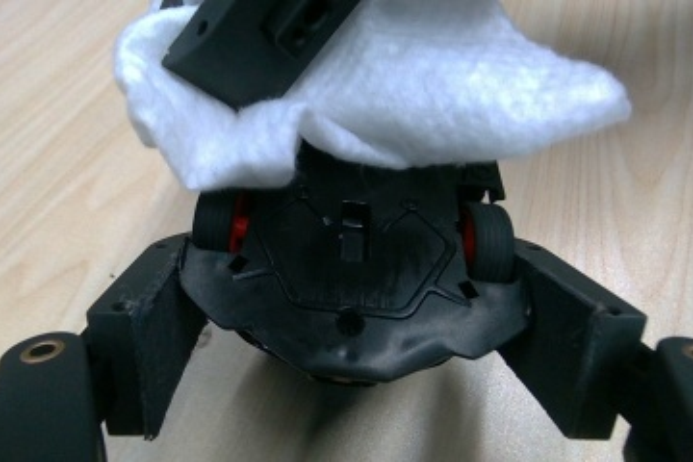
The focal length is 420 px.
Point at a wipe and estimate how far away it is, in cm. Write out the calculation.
Position in the image: (428, 89)
Endpoints: (128, 96), (624, 92)
Span in the image = sqrt((624 - 128)**2 + (96 - 92)**2) = 496 px
Real span ~ 8.3 cm
Depth = focal length * real span / span in the image = 420 * 8.3 / 496 = 7.0 cm
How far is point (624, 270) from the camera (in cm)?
12.5
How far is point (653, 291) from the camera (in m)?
0.12
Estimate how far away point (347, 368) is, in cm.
6.5
